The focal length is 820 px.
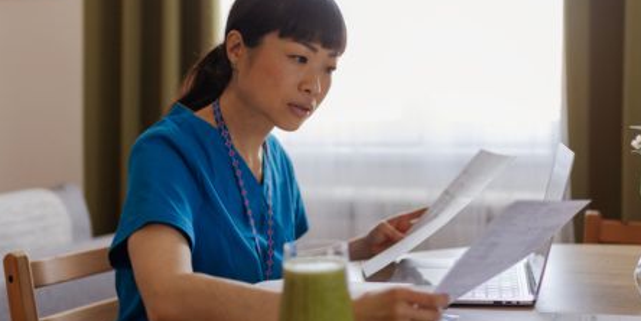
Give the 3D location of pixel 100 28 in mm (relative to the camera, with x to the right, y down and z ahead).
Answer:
(-835, -502, 3155)

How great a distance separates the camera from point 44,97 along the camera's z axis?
3.43 metres

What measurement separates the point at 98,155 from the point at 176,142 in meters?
2.10

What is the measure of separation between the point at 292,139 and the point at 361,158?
28cm

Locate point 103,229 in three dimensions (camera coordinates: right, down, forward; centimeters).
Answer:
(-84, 27, 320)

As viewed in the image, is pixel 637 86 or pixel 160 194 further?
pixel 637 86

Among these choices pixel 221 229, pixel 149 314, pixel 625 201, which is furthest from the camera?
pixel 625 201

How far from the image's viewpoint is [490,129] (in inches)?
109

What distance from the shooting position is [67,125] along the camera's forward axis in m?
3.40

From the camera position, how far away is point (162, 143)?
3.79 ft

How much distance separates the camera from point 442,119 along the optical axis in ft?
9.25

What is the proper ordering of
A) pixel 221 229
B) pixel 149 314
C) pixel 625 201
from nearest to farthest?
1. pixel 149 314
2. pixel 221 229
3. pixel 625 201

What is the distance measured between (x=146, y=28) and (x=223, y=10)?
1.02 ft

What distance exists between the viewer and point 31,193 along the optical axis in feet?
7.26

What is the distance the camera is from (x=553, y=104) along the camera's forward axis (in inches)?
106

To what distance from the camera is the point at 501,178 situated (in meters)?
2.76

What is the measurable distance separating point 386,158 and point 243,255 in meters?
1.72

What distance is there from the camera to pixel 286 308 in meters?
0.73

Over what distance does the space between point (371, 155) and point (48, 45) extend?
57.6 inches

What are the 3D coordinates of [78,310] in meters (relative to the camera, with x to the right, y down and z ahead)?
(-0.37, 0.23, 1.26)

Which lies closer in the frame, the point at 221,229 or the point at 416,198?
the point at 221,229

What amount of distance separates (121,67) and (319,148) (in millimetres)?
823

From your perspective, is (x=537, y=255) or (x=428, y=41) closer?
(x=537, y=255)
